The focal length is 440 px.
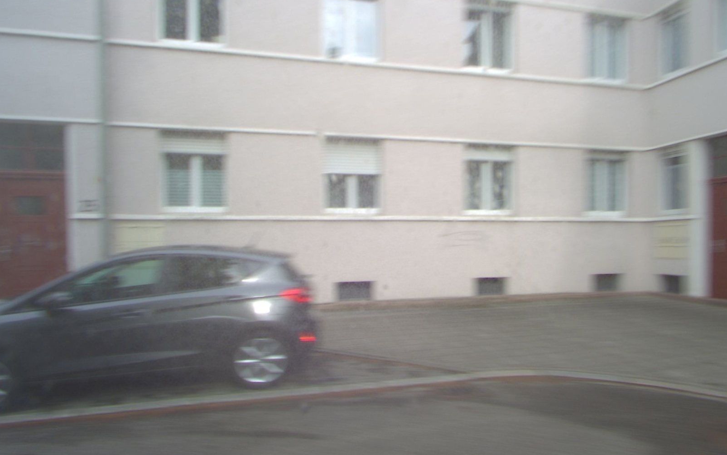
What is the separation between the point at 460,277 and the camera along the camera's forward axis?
372 inches

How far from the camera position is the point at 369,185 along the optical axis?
31.6ft

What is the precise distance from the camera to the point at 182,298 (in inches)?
178

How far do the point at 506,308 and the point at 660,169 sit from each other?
504cm

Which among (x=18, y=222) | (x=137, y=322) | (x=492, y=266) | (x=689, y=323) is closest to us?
(x=137, y=322)

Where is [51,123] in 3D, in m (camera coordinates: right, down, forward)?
(-5.43, -1.73, 7.92)

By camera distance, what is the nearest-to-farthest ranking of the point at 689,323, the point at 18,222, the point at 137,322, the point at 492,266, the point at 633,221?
1. the point at 137,322
2. the point at 689,323
3. the point at 18,222
4. the point at 492,266
5. the point at 633,221

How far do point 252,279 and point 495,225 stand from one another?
6467mm

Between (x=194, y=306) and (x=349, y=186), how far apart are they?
5.18 metres

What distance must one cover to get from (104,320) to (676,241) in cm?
1094

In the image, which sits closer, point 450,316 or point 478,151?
point 450,316

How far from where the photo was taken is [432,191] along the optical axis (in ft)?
30.8

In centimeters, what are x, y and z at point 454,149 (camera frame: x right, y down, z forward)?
(194, -160, 950)

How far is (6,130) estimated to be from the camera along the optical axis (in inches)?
299

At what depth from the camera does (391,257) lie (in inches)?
359

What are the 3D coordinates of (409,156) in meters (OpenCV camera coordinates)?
(0.97, -1.42, 9.29)

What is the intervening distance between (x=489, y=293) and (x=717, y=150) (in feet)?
18.6

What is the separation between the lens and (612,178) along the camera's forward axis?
10638mm

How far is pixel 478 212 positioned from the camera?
9.79 metres

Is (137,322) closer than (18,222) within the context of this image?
Yes

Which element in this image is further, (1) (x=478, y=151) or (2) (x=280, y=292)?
(1) (x=478, y=151)

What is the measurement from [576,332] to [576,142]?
197 inches

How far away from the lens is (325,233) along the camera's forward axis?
348 inches
